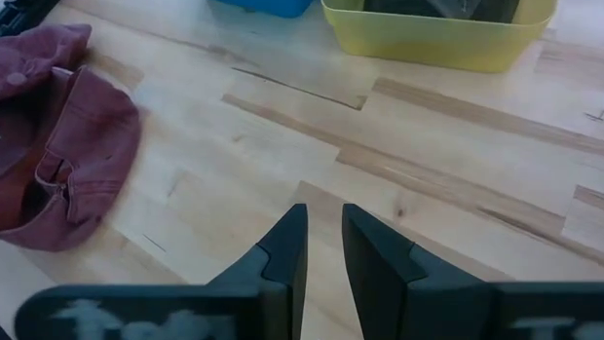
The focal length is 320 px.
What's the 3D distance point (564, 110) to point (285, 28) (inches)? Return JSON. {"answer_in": 11.5}
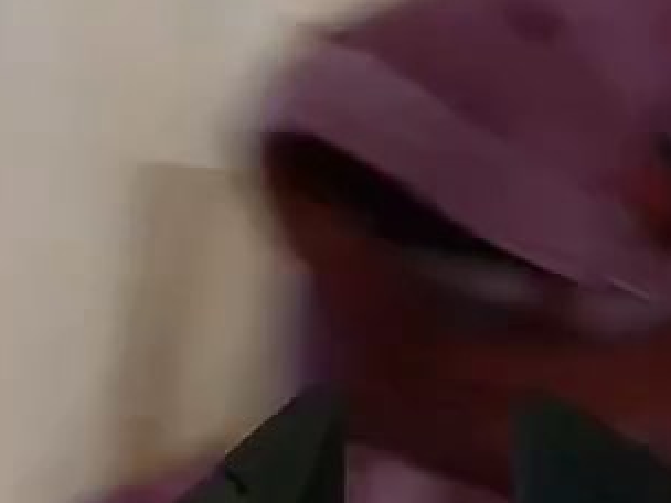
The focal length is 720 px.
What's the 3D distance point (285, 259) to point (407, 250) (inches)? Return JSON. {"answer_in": 1.6}
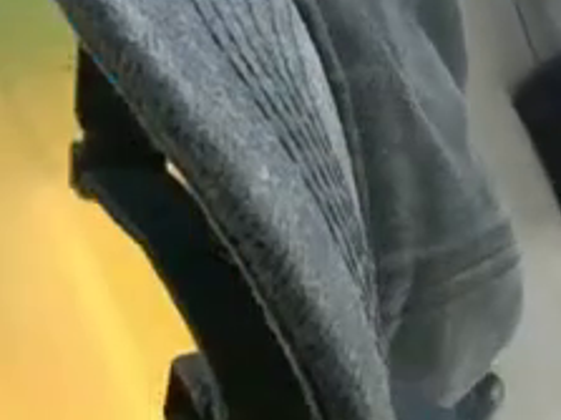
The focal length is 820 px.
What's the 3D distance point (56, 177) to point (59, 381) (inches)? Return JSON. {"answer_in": 3.3}
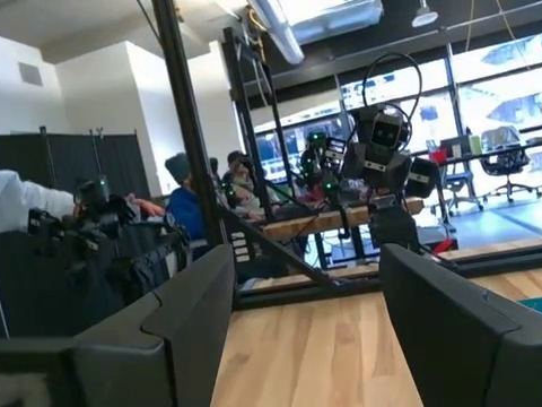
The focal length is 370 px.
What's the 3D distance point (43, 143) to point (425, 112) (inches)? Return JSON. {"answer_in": 163.4}
